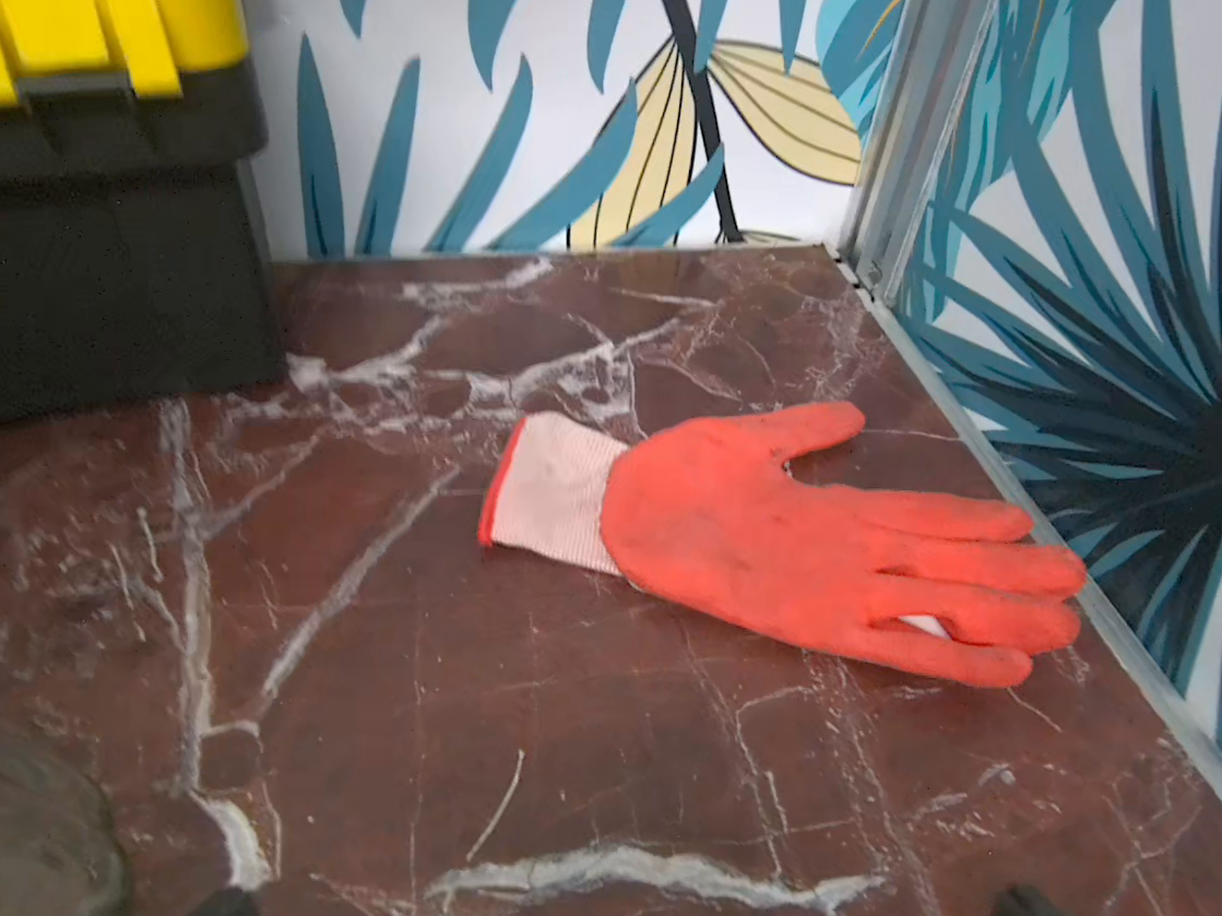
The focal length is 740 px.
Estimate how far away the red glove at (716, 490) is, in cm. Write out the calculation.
True size ≈ 21.9 cm
Edges: (519, 426), (1065, 603)
Size in pixels = √((1065 − 519)² + (603 − 426)²) = 574 px
Distance from the camera = focal length × true size / size in pixels = 740 × 21.9 / 574 = 28.2 cm
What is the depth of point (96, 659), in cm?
24.4
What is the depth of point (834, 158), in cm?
48.2
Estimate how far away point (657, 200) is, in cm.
47.5
